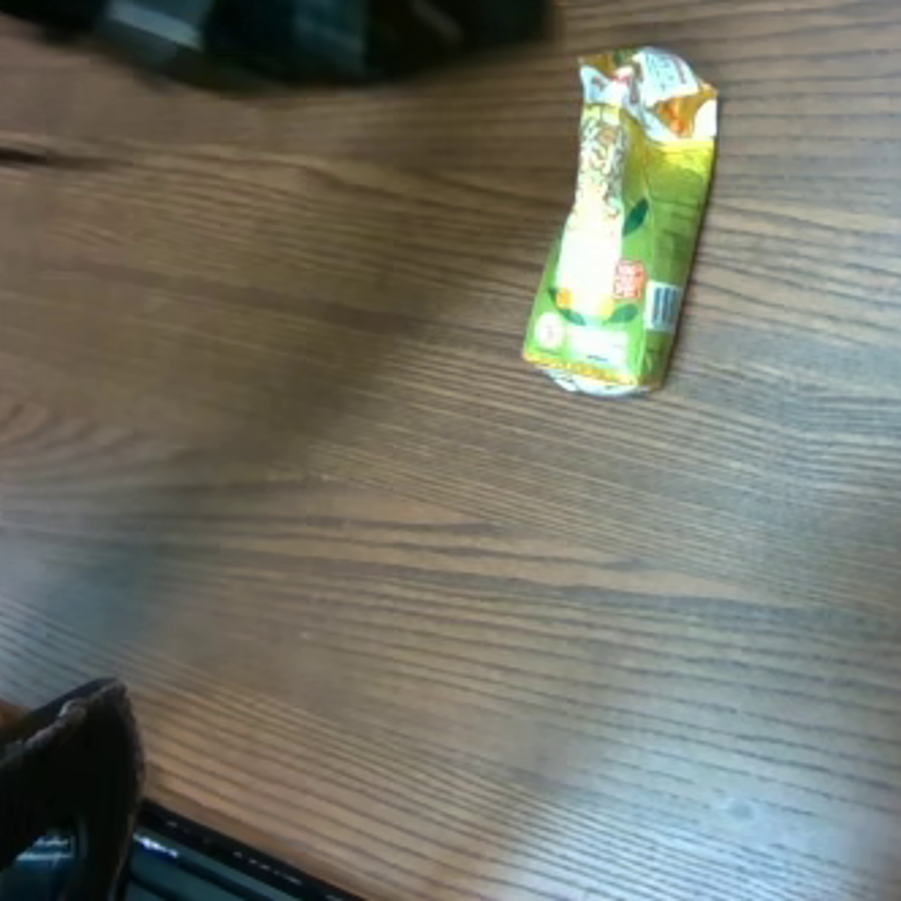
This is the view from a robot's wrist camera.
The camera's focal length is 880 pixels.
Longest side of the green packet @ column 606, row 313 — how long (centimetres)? My estimate is 14.1 centimetres.
